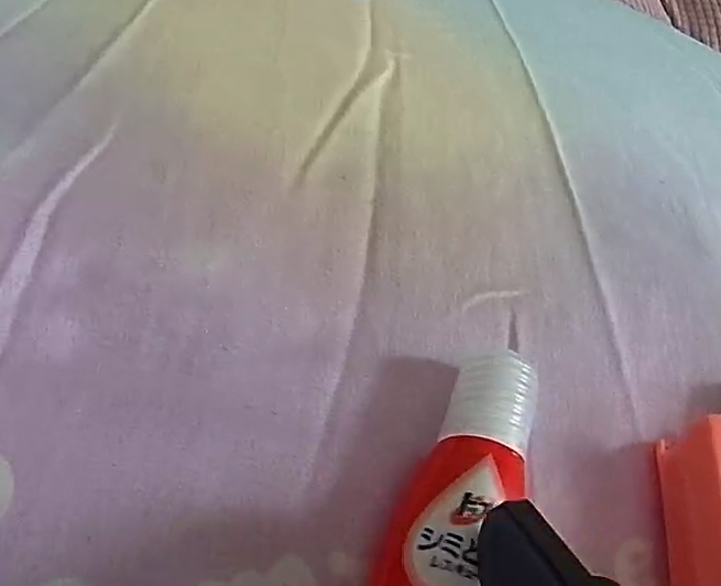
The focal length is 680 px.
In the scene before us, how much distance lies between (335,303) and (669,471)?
91mm

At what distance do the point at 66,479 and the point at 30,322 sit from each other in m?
0.036

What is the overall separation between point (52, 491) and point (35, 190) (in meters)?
0.073

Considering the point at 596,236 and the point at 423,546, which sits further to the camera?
the point at 596,236

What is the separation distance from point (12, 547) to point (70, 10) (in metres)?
0.154

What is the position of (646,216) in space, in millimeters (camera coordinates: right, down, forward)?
(92, -24, 200)

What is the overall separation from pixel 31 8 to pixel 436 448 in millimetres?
169

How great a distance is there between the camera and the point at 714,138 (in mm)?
239

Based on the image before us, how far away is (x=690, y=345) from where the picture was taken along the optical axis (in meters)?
0.180

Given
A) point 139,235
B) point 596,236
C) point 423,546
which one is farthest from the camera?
point 596,236

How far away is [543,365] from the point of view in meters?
0.162

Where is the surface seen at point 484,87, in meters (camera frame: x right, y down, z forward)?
(0.042, -0.064, 0.208)

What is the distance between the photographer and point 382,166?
0.178m

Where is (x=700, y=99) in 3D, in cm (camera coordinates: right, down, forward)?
(14.7, -7.9, 25.1)

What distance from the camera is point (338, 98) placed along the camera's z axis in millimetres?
187

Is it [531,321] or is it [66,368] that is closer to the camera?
[66,368]

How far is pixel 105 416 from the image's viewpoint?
12.7cm

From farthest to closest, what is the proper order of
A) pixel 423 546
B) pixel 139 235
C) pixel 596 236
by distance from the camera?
pixel 596 236, pixel 139 235, pixel 423 546

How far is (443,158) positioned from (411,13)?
66mm

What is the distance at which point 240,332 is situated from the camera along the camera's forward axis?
0.144 m

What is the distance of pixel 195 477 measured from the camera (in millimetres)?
127

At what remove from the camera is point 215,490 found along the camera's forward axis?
12.7 centimetres

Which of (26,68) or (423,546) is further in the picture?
(26,68)
